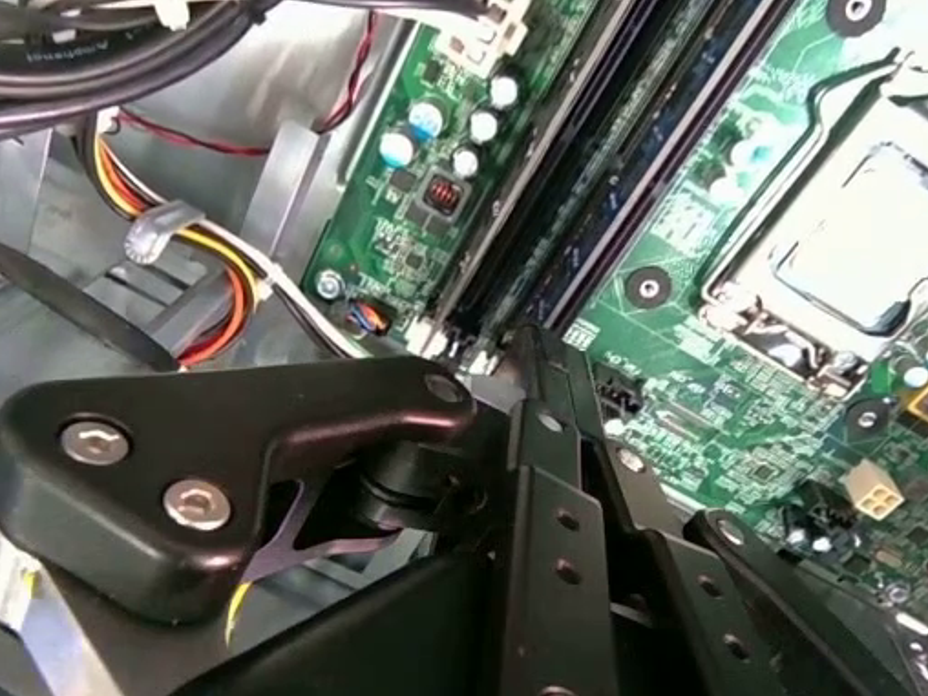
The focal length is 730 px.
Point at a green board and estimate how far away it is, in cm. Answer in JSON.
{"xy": [391, 258], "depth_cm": 19.1}
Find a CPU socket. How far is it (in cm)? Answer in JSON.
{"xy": [883, 205], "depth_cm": 16.8}
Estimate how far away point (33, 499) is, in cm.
6.8
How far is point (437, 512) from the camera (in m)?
0.12
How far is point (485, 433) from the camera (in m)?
0.12
